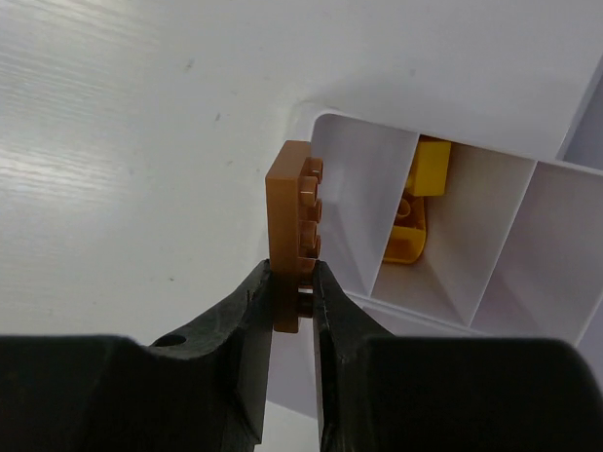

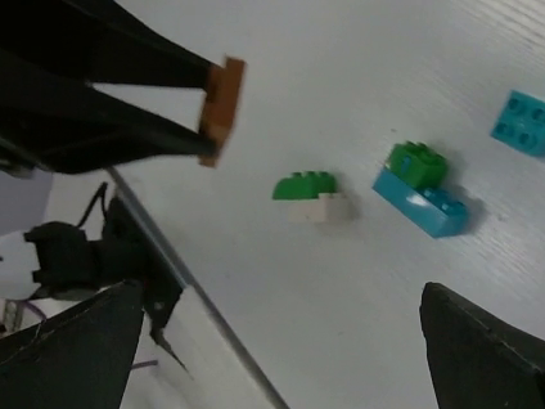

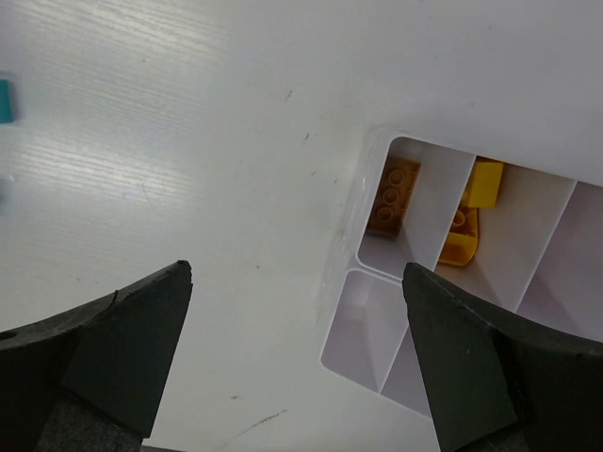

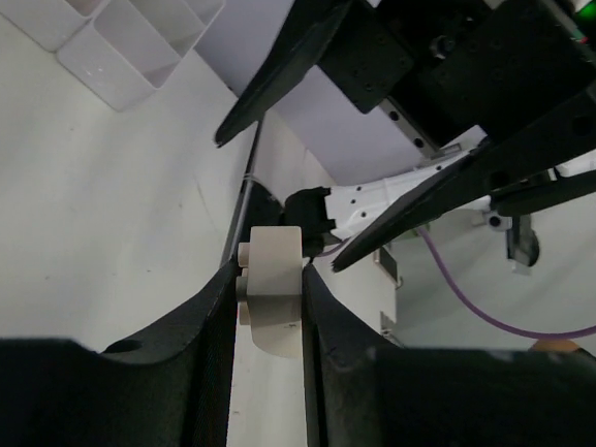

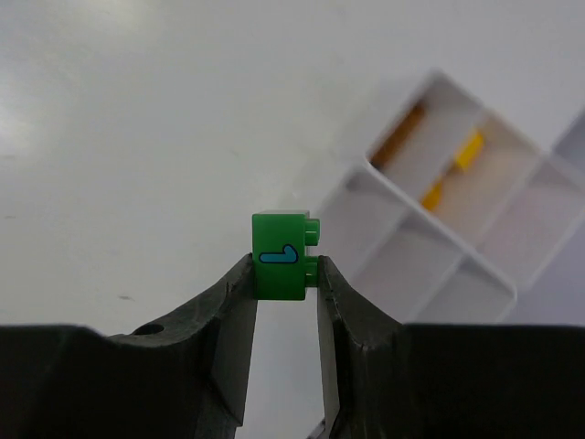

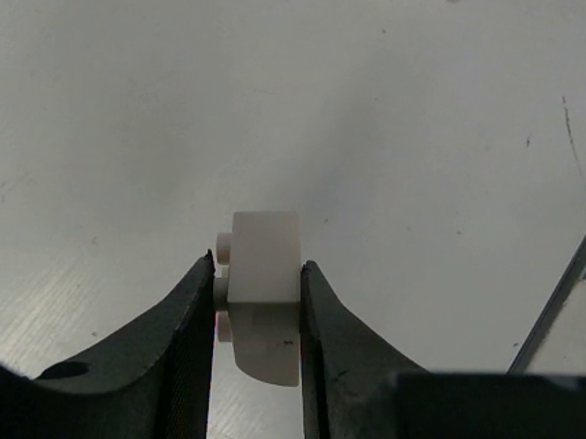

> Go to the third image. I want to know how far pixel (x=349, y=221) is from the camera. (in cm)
30.0 cm
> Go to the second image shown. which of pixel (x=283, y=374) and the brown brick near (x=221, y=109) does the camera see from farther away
Pixel (x=283, y=374)
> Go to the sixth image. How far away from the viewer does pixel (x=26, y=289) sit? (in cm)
35.4 cm
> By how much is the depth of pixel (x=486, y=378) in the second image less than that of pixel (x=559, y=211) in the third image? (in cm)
11.7 cm
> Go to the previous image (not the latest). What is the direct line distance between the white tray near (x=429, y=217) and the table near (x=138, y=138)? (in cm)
23.1 cm
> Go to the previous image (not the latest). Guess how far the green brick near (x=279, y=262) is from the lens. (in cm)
13.8 cm
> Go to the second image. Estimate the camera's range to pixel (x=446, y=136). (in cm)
36.0 cm
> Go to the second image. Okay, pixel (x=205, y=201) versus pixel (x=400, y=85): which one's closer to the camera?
Pixel (x=400, y=85)
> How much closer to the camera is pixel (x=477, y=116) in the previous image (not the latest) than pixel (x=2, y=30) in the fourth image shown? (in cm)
12.4 cm
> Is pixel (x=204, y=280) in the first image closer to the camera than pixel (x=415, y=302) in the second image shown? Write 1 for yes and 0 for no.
1
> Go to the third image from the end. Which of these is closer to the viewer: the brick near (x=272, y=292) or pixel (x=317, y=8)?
The brick near (x=272, y=292)
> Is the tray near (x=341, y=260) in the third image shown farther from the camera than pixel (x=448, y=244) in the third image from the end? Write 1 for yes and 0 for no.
0
